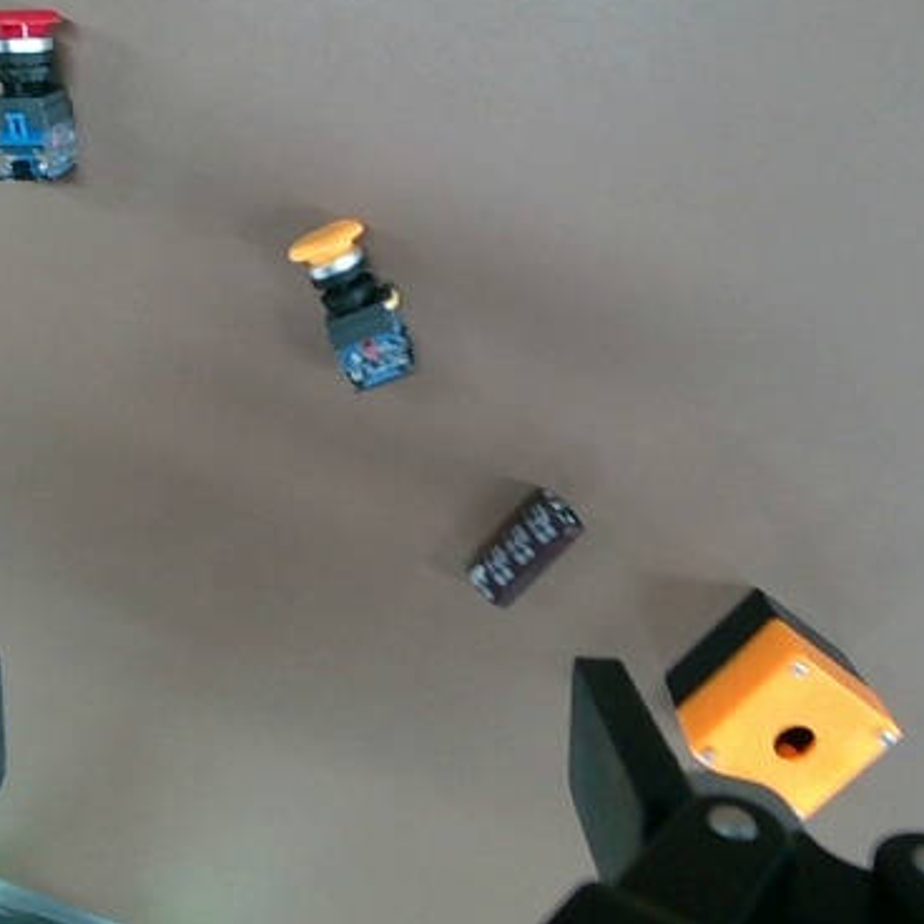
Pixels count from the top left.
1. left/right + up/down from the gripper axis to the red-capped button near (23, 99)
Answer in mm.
143 mm to the left, 132 mm up
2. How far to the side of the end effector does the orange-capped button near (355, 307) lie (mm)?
12 mm to the right
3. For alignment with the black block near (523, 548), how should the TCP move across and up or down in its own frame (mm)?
100 mm to the right, 96 mm down
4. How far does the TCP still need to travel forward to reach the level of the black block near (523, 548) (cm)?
34 cm
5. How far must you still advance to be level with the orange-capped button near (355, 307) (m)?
0.32 m
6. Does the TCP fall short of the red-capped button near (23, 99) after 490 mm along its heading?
no
